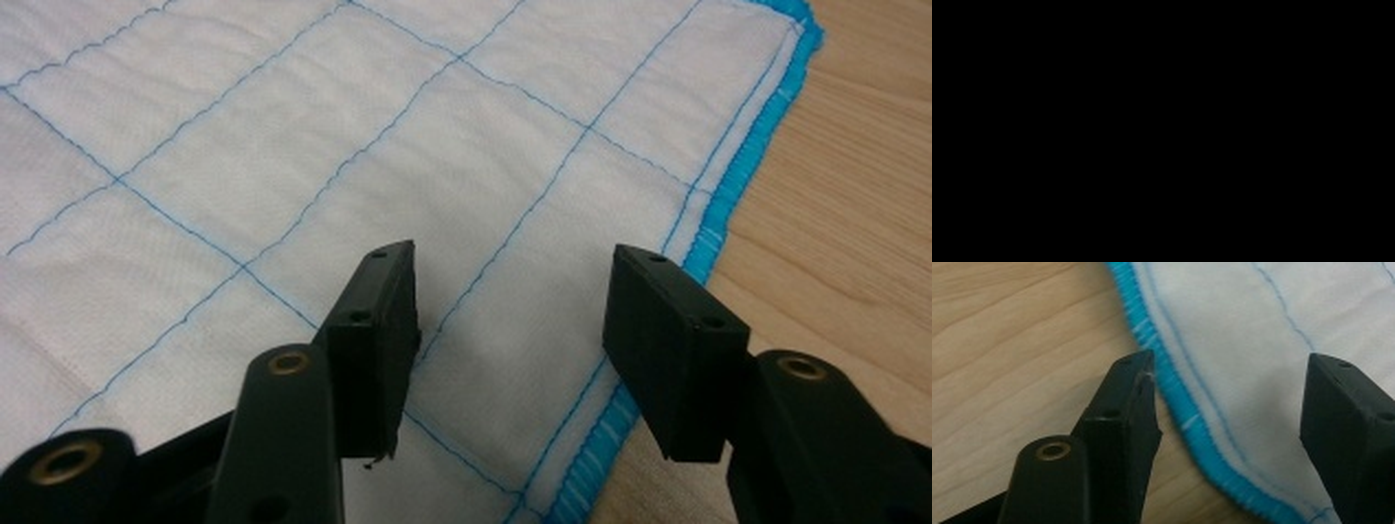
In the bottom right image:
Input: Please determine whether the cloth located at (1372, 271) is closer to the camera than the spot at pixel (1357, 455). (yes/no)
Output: No.
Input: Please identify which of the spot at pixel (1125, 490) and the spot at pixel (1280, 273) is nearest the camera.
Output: For the spot at pixel (1125, 490) versus the spot at pixel (1280, 273), closer to the camera is the spot at pixel (1125, 490).
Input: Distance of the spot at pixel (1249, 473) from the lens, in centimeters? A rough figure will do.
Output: The depth of the spot at pixel (1249, 473) is 10 centimetres.
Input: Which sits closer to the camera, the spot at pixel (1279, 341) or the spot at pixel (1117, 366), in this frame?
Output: Between the spot at pixel (1279, 341) and the spot at pixel (1117, 366), the one more in the foreground is the spot at pixel (1117, 366).
